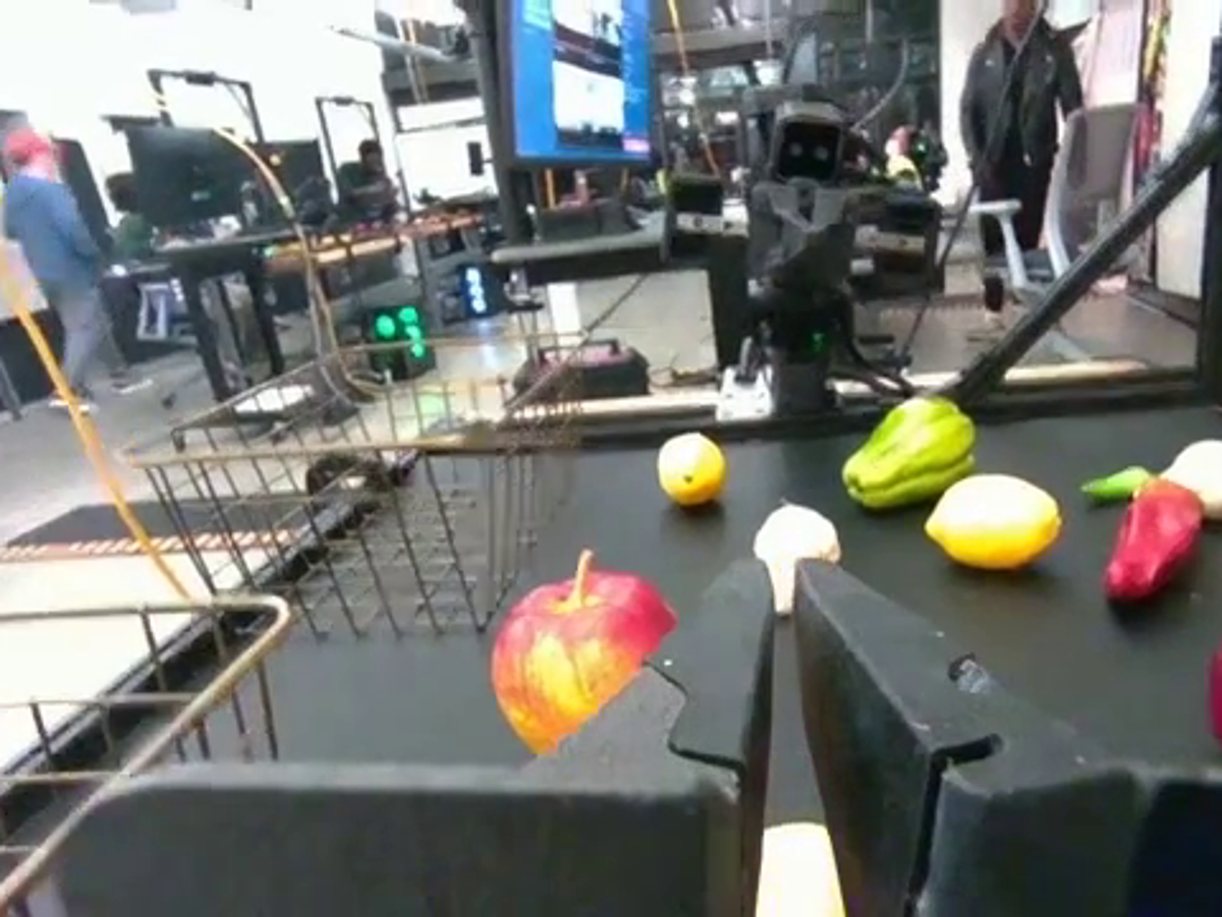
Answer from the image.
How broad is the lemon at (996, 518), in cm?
Around 6.2 cm.
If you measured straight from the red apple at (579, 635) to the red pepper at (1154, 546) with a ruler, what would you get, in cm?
Around 30.8 cm.
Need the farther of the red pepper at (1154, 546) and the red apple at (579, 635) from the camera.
The red pepper.
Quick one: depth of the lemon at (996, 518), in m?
Around 0.459 m.
